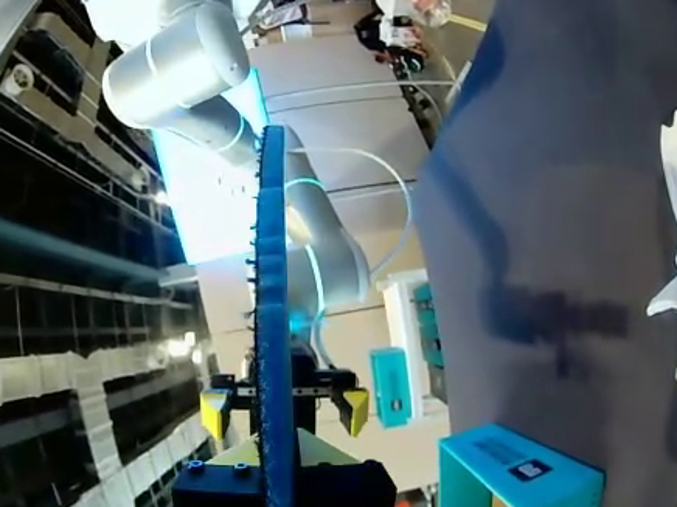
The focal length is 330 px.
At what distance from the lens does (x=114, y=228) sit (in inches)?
184.74

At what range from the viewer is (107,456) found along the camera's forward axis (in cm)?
334.3

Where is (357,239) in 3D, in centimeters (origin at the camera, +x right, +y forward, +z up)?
(13.1, 220.5, 9.5)

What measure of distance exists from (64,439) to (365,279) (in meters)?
4.867

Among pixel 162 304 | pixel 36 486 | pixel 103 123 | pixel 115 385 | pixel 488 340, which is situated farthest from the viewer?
pixel 162 304

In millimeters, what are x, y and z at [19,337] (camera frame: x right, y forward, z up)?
(-3868, 2492, -860)

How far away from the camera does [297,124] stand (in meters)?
2.311

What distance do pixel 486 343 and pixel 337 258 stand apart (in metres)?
0.402

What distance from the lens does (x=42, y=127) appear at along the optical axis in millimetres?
3172

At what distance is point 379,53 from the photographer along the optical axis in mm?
2375

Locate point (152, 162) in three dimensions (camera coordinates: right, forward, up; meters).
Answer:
(-3.783, 5.970, 2.090)

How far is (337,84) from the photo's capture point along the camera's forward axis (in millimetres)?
2429

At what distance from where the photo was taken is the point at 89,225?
13.499 ft

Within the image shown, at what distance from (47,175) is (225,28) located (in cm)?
509.9

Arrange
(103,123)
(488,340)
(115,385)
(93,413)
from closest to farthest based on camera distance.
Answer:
(488,340) → (93,413) → (115,385) → (103,123)

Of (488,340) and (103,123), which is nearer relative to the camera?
(488,340)

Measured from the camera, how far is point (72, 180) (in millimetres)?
3800

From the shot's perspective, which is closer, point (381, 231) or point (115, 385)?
point (381, 231)

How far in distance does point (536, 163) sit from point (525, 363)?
0.328 m

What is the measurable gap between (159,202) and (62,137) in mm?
2634

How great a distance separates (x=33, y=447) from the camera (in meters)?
2.144

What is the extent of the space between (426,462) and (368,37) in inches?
131.26

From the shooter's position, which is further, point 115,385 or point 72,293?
point 115,385
